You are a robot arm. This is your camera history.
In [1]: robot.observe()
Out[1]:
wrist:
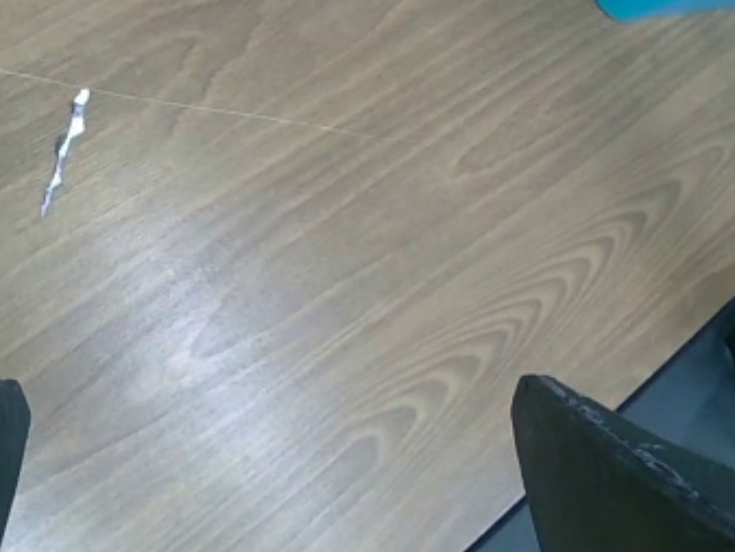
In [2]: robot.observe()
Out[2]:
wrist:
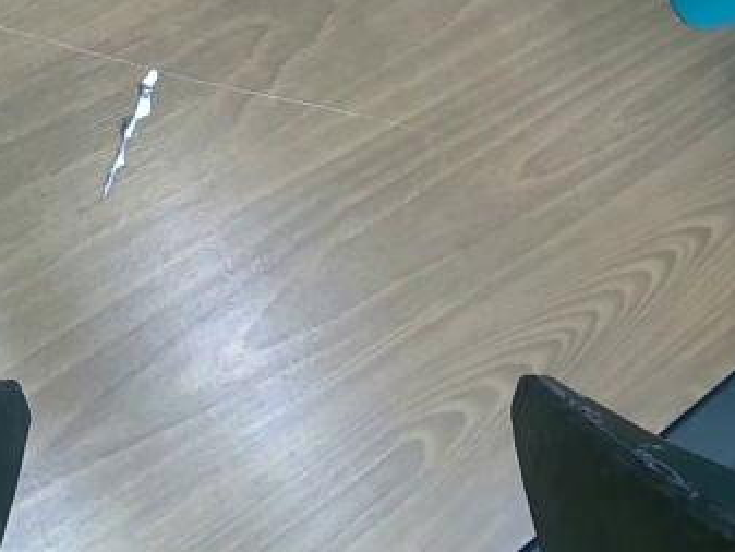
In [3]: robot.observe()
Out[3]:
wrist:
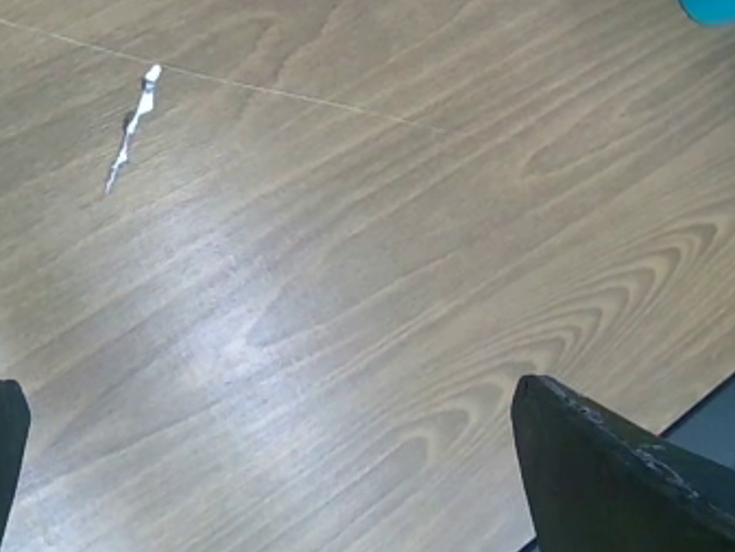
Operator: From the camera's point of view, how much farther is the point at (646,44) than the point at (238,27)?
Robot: ~115 mm.
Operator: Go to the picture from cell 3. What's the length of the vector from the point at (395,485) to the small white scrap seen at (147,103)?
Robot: ~175 mm.
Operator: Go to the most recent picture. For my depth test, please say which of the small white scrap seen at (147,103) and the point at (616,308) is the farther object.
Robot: The point at (616,308).
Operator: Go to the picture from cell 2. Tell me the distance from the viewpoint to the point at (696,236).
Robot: ~445 mm.
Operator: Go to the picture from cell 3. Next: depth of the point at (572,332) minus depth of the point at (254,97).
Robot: ~81 mm.
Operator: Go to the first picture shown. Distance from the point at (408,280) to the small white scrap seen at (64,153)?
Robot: ~152 mm.
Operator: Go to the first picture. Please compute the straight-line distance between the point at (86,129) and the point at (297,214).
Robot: ~89 mm.
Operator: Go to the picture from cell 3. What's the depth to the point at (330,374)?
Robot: ~326 mm.
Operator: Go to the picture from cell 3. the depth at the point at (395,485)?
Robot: ~340 mm.
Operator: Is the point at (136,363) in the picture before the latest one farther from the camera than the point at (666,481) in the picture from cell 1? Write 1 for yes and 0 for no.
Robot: 1
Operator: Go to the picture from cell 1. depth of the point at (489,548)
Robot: ~378 mm.
